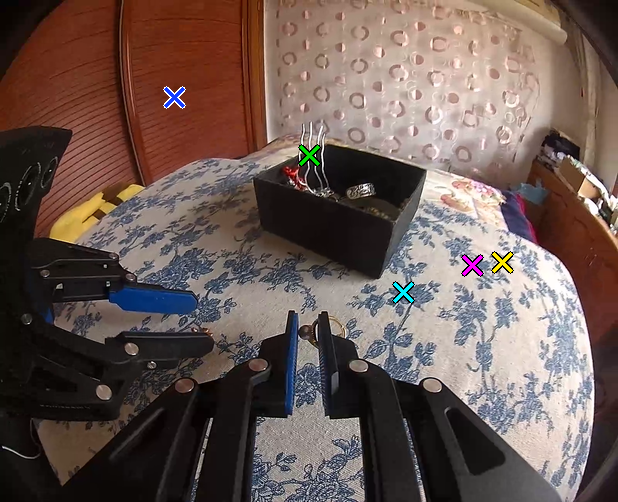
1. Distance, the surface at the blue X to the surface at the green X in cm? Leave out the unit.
88.3
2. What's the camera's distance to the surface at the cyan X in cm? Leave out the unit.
17.3
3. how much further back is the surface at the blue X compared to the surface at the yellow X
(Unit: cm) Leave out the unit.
48.3
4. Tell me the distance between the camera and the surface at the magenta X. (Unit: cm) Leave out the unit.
19.2
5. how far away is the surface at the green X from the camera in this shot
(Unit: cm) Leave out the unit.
24.3
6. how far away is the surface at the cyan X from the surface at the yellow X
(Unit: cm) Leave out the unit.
14.2
